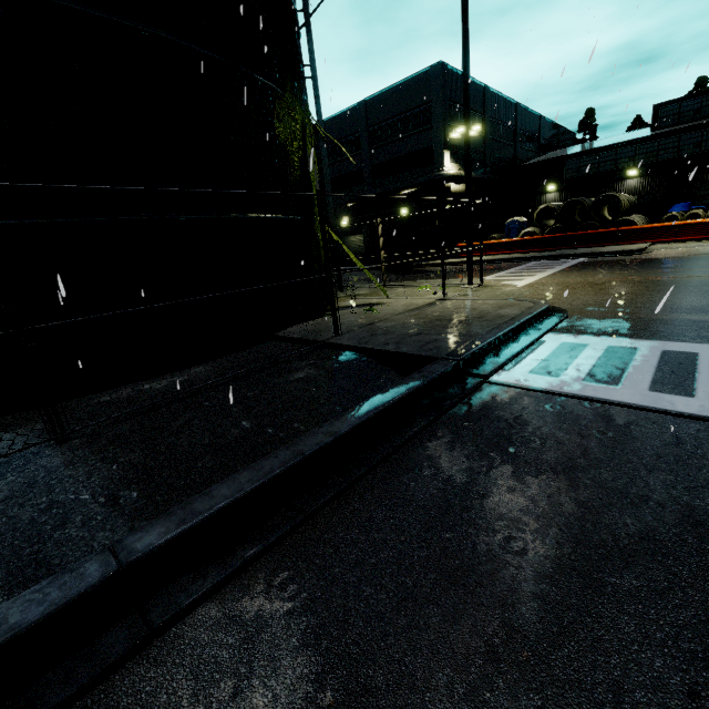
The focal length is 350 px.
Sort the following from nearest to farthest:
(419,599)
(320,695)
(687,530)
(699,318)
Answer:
(320,695) < (419,599) < (687,530) < (699,318)

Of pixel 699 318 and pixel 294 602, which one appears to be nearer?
pixel 294 602

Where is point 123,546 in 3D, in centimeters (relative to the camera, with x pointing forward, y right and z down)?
(246, -161, 134)

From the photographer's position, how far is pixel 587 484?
9.66 feet

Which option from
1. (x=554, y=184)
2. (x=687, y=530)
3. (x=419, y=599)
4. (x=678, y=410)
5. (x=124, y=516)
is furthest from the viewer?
(x=554, y=184)

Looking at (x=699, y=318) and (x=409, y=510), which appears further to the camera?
(x=699, y=318)

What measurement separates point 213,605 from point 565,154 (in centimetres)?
4054

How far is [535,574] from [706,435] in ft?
8.45

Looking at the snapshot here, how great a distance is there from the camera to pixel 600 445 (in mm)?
3426

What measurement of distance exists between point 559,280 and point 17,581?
15914 mm

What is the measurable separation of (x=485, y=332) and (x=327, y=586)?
17.9 feet

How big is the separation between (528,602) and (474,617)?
0.34m

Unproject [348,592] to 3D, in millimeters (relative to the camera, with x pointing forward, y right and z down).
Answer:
(2264, -39, 1517)

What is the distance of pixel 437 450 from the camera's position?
367 cm

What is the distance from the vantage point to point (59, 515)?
3.29m

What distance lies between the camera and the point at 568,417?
4000 millimetres

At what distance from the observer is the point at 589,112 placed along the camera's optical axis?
50.4 m

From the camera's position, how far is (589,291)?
1090cm

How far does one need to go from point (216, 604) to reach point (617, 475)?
325 centimetres

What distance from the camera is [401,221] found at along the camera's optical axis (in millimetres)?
22281

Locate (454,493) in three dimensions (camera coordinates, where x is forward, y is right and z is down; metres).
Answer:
(3.02, 0.85, 1.18)

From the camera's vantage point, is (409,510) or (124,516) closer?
(409,510)

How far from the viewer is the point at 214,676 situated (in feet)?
6.19
